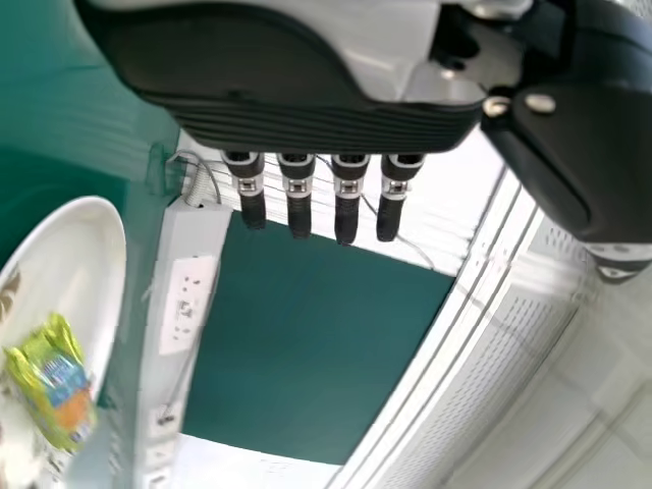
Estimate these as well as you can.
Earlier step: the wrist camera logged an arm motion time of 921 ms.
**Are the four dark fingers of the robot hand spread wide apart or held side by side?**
Held side by side

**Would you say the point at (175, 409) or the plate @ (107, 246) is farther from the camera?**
The point at (175, 409).

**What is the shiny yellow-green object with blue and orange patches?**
It is a small packet in a shiny wrapper.

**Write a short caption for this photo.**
Robot hand above a green surface

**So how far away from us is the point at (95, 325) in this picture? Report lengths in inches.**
~12.4 inches.

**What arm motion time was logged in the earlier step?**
The logged arm motion time was 921 ms.

